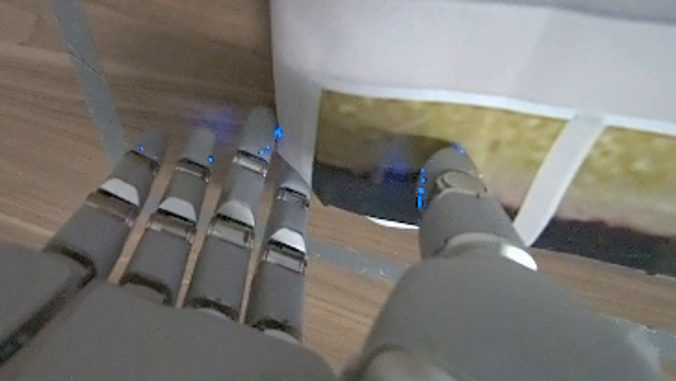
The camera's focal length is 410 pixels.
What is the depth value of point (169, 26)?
approximately 16.9 cm

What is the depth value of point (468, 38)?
approximately 13.4 cm

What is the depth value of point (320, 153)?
approximately 17.1 cm

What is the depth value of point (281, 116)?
approximately 16.6 cm

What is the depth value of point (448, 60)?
approximately 13.8 cm

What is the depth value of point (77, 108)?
approximately 21.2 cm

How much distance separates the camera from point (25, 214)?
approximately 30.4 cm

